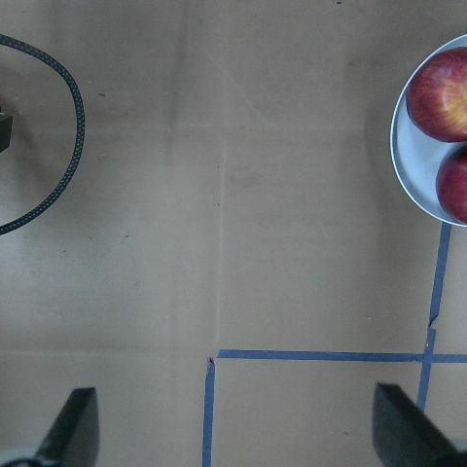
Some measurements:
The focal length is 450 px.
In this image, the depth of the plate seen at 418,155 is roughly 17 inches.
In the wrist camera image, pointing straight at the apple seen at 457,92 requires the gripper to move up.
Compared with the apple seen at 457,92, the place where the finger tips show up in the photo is lower.
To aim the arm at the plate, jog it 8 inches to the right and 4 inches up.
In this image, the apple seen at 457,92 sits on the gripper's right.
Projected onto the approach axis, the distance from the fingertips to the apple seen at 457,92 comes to 9 inches.
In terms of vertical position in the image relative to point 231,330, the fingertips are further down.
